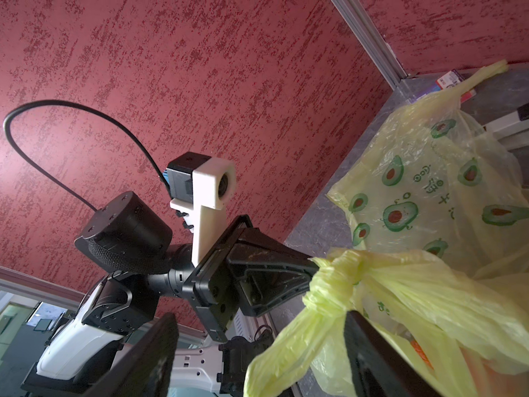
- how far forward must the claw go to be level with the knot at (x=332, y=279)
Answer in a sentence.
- The gripper's remaining advance to be level with the knot at (x=332, y=279) is 0.05 meters.
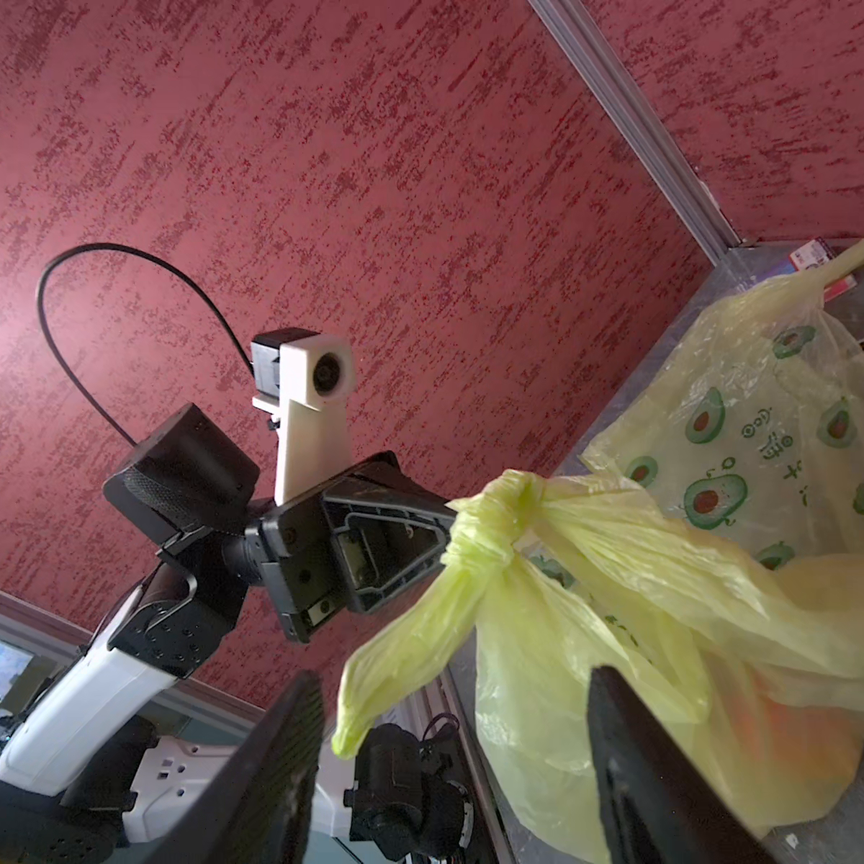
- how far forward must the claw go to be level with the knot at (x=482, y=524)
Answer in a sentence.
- The gripper's remaining advance to be level with the knot at (x=482, y=524) is 0.09 meters.
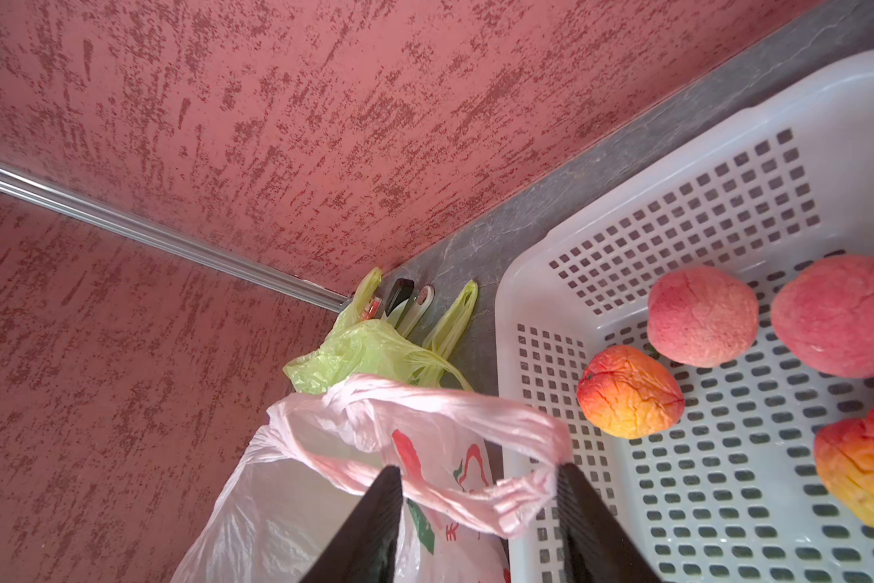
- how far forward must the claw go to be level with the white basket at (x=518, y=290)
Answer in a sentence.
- The gripper's remaining advance to be level with the white basket at (x=518, y=290) is 0.20 meters.
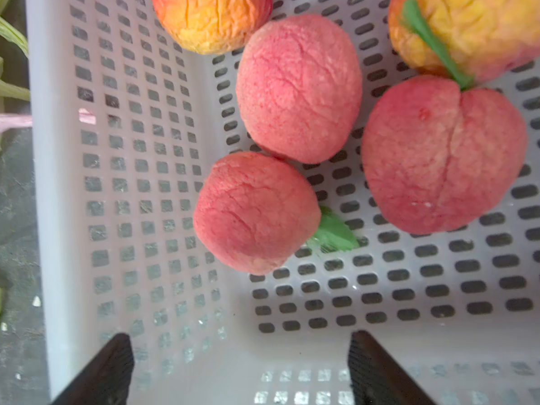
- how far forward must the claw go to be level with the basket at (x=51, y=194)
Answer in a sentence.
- The gripper's remaining advance to be level with the basket at (x=51, y=194) is 0.05 meters.
